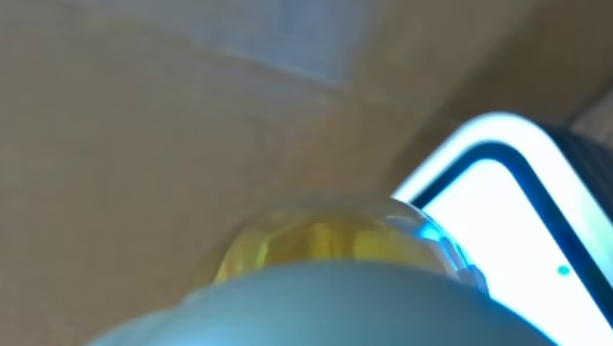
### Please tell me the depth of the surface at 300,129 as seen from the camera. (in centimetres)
about 21.2 cm

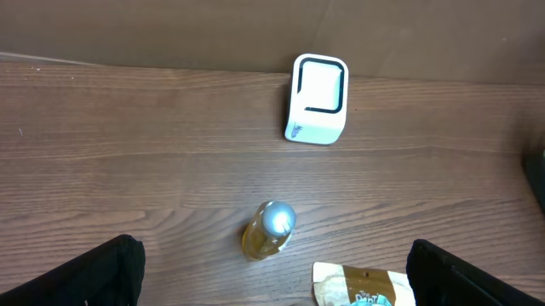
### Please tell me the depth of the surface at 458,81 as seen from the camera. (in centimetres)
about 59.1 cm

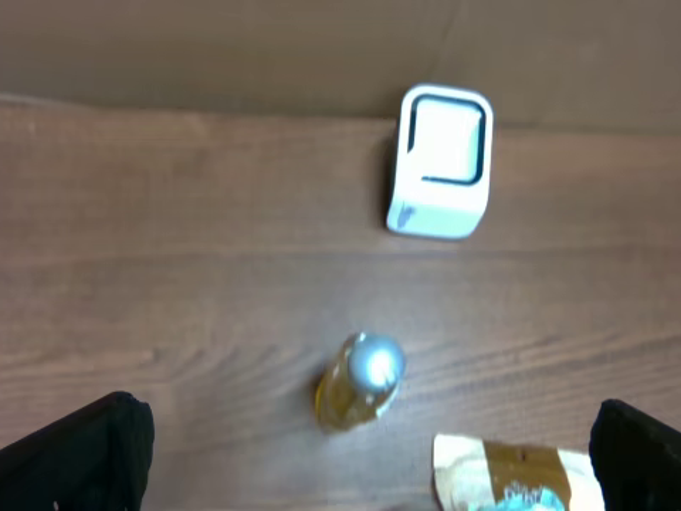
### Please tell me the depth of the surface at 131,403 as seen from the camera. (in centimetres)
about 9.5 cm

